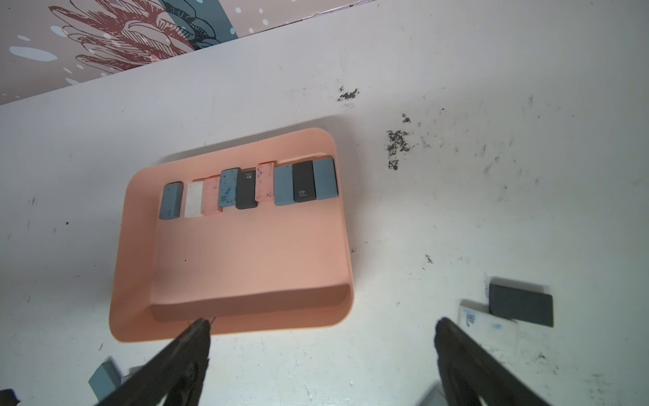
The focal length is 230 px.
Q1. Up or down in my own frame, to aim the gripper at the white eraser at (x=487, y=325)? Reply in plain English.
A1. In the gripper's own frame, the vertical direction toward the white eraser at (x=487, y=325) is down.

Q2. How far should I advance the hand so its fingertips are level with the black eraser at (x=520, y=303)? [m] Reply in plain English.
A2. Ignoring sideways offset, the black eraser at (x=520, y=303) is ahead of the fingertips along the tool axis by 0.080 m.

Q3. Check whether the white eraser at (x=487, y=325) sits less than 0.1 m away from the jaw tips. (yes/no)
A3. No.

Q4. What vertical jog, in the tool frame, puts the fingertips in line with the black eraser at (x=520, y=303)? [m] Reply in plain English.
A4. The gripper's vertical error to the black eraser at (x=520, y=303), expressed in its own frame, is 0.077 m down.

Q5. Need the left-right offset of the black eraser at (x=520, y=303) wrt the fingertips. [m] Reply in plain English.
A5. Relative to the jaws, the side-to-side position of the black eraser at (x=520, y=303) is 0.173 m right.

